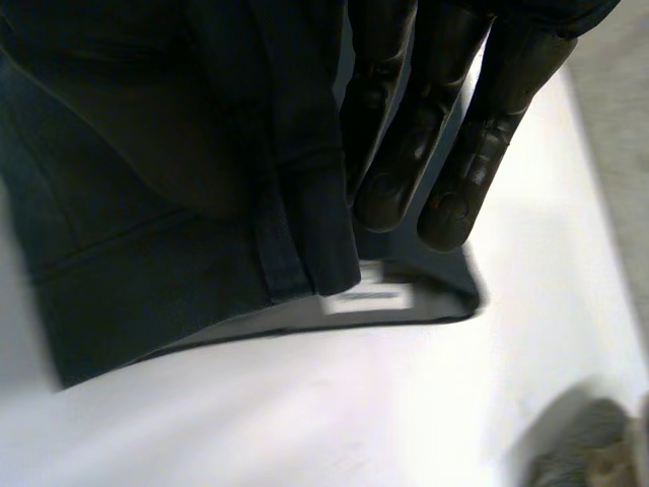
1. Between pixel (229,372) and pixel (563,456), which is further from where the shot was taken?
pixel (563,456)
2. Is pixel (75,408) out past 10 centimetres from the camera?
Yes.
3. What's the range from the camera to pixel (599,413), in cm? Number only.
39.7
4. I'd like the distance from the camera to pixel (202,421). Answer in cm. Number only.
17.9
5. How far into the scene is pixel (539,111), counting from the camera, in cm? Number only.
49.7
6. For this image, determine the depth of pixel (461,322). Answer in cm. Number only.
30.8
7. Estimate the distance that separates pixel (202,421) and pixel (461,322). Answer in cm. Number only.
20.8
